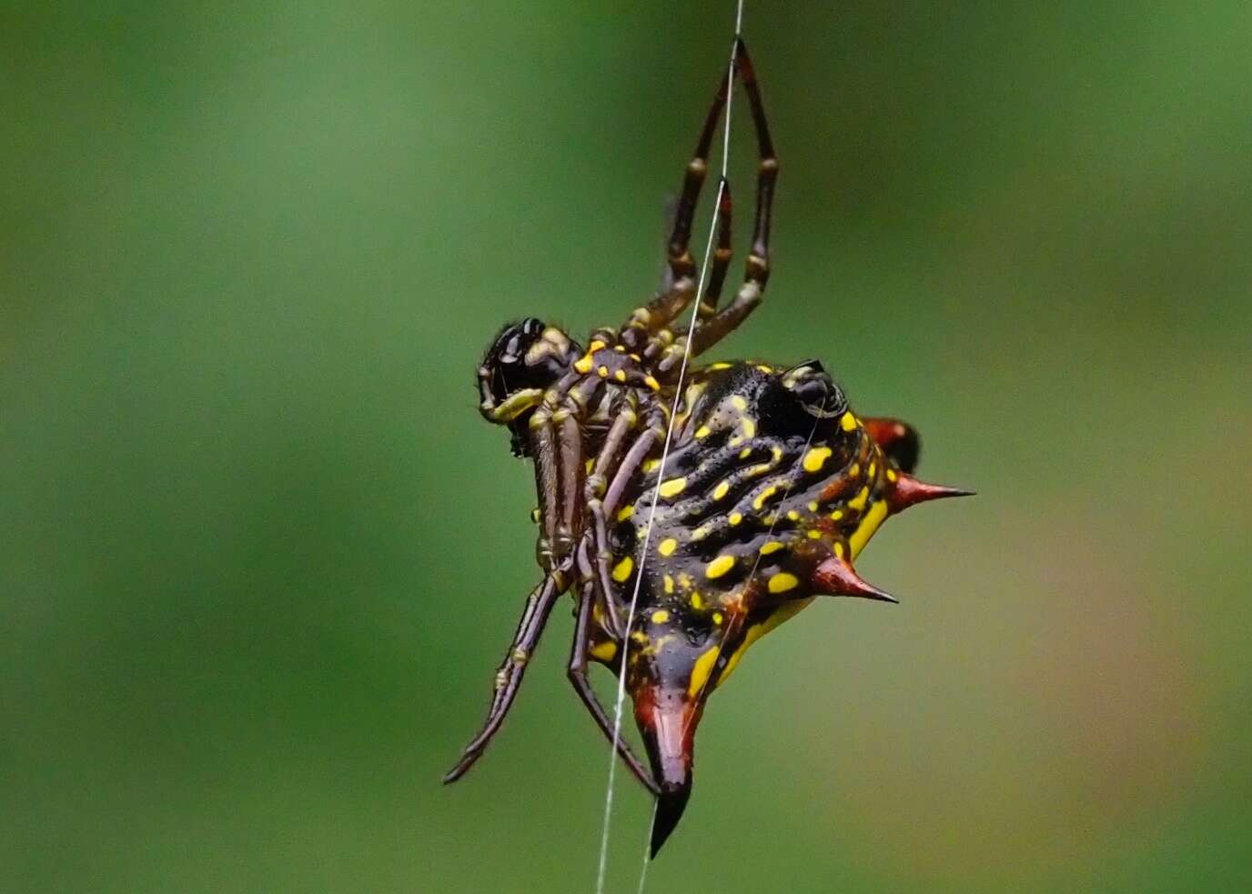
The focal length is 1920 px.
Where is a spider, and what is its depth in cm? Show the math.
Pixel: (714, 485)
Edge pixels: (651, 854), (745, 53)
Apparent span = sqrt((745 - 651)**2 + (854 - 53)**2) = 806 px
Actual span ~ 1.6 cm
Distance = focal length * actual span / apparent span = 1920 * 1.6 / 806 = 3.8 cm
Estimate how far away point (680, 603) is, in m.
0.036
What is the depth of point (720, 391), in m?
0.039
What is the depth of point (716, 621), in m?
0.036
